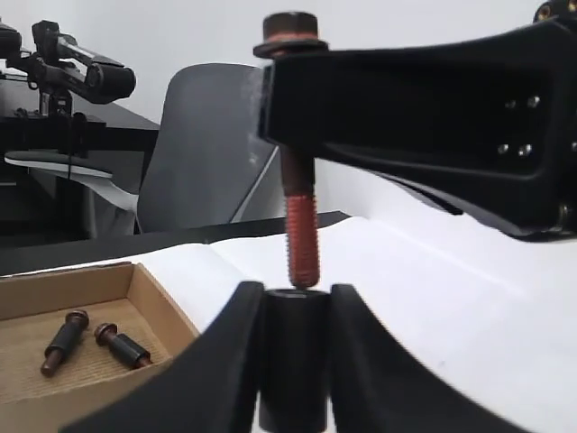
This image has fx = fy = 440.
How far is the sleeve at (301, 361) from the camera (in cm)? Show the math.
Real size ~ 1.5 cm
Edge pixels: (263, 360), (327, 362)
Size in pixels = sqrt((327 - 263)**2 + (362 - 360)**2) = 64 px
Depth = focal length * real size / size in pixels = 440 * 1.5 / 64 = 10.3 cm
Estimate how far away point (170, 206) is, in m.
1.160
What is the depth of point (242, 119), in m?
1.026
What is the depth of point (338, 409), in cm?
10.0
